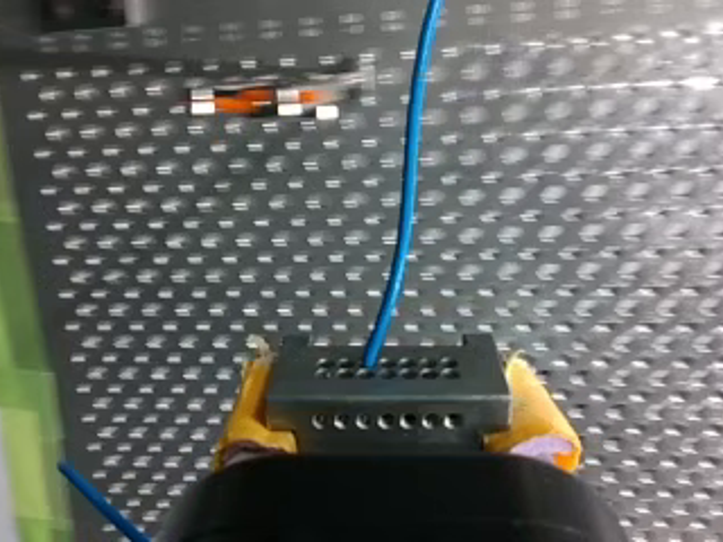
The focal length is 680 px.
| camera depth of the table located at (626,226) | 34 cm |
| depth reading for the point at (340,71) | 34 cm |
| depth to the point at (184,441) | 41 cm |
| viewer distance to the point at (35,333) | 41 cm |
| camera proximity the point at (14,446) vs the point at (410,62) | the point at (410,62) |
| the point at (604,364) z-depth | 36 cm |
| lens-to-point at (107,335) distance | 40 cm |
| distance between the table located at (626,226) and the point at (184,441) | 28 cm |
